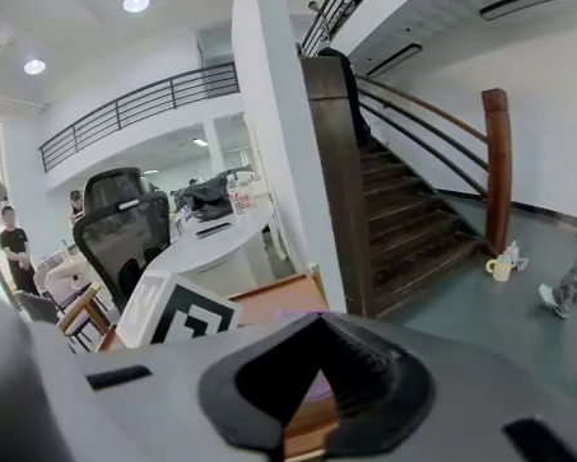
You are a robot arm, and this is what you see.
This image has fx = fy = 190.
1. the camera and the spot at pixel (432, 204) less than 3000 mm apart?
Yes
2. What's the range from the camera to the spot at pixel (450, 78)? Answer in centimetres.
The depth is 143.1 cm.
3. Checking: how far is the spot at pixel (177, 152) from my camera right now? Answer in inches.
Estimated at 169.5 in.
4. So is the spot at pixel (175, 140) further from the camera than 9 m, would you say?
No
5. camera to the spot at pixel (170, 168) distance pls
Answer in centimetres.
Close to 451.8 cm.
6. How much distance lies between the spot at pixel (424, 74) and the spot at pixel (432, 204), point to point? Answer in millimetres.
About 2017 mm apart.
